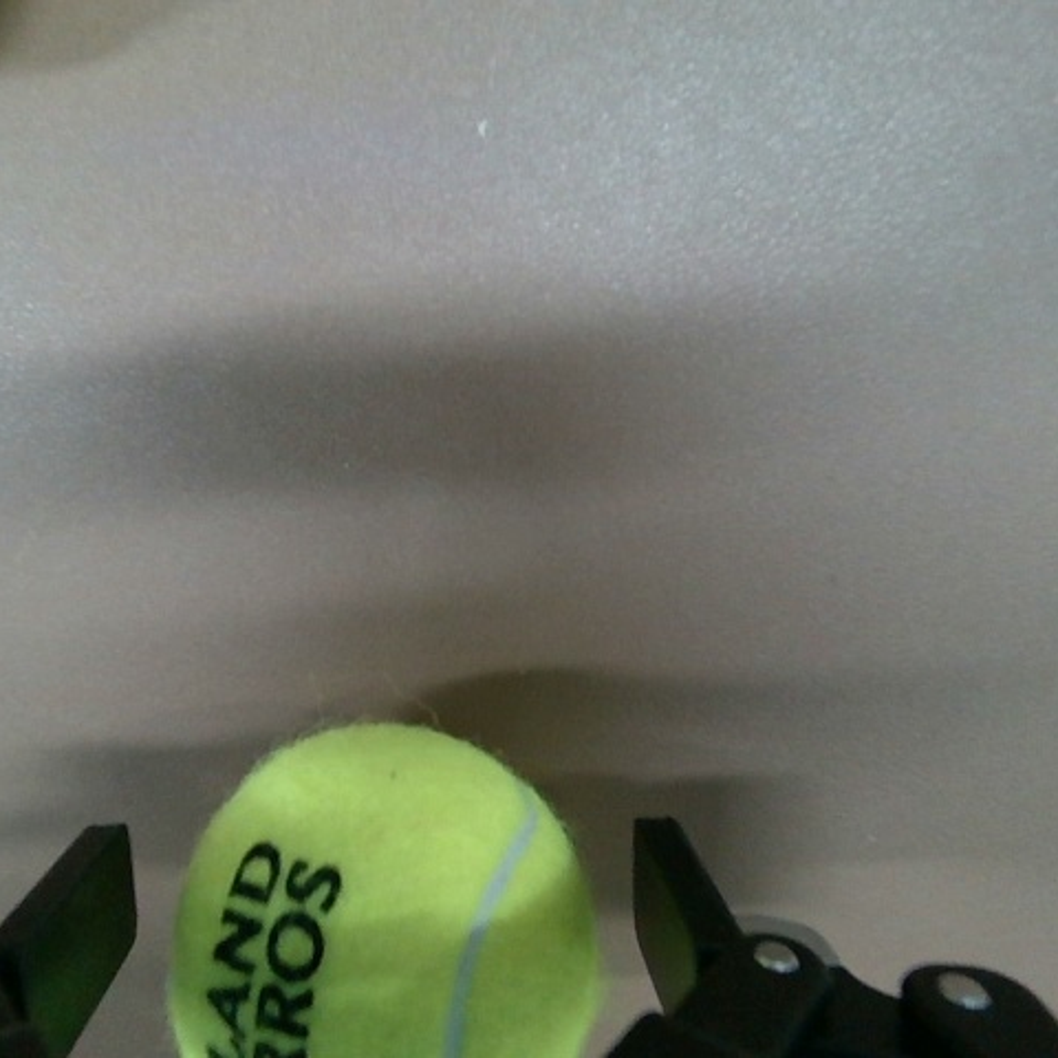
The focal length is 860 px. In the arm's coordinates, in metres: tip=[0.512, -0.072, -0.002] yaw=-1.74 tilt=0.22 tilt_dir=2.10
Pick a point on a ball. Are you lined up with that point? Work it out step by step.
Ball: at (384, 893)
Going straight down, the gripper lands at: (391, 825)
Error right in the picture ~ 0.011 m
Error up in the picture ~ 0.023 m (as if seen from straight overhead; perspective puts the point's pixel below the landing spot)
Picture right, in the arm's axes = (cos(yaw), sin(yaw)) = (cos(-1.74), sin(-1.74)) = (-0.168, -0.986)
Picture up, in the arm's axes = (-sin(yaw), cos(yaw)) = (0.986, -0.168)
Move = error right * picture right + error up * picture up = 0.011 * (-0.168, -0.986) + 0.023 * (0.986, -0.168) = (0.021, -0.015) m
Goal = tip + move = (0.512, -0.072) + (0.021, -0.015) = (0.533, -0.087) m
Length of the move = sqrt(0.021**2 + (-0.015)**2) = 0.026 m
Lined up (within 0.02 m)? 0.026 >= 0.02, so no
